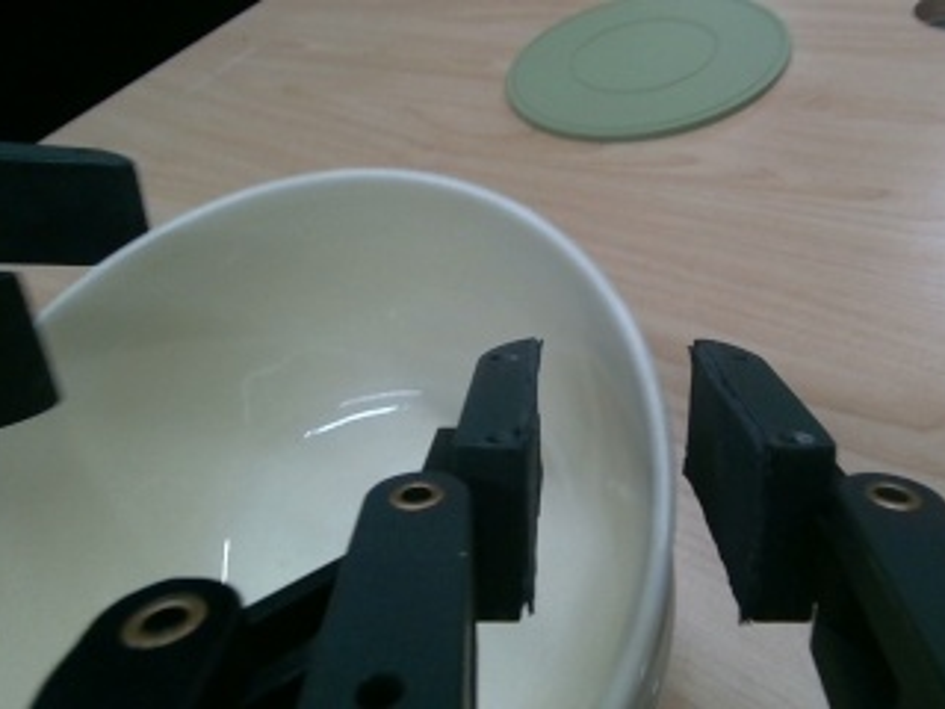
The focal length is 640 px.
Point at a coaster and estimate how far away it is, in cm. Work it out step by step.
Location: (645, 66)
Edges: (512, 70), (781, 70)
Size in pixels = 781 − 512 = 269 px
Real size ≈ 15.4 cm
Depth = focal length × real size ÷ size in pixels = 640 × 15.4 ÷ 269 = 36.6 cm
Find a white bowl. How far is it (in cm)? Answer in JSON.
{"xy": [267, 344], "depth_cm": 15.0}
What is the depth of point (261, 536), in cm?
16.4
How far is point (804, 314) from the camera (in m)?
0.231
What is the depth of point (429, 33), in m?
0.451
